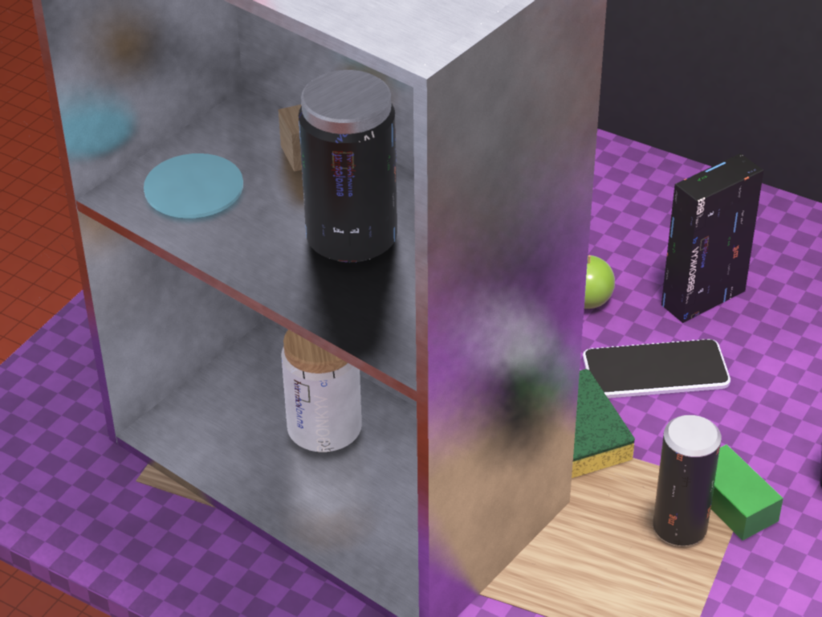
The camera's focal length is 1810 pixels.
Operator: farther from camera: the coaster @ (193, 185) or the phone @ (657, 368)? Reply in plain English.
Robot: The phone, by depth.
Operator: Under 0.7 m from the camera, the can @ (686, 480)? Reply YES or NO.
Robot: NO
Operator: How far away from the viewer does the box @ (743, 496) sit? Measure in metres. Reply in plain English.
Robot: 1.74 m or so.
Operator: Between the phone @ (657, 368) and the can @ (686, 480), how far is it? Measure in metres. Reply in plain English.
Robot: About 0.26 m, straight-line.
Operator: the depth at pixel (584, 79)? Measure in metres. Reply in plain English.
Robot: Depth: 1.43 m.
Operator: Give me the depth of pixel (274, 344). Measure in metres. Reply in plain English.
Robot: Approximately 1.94 m.
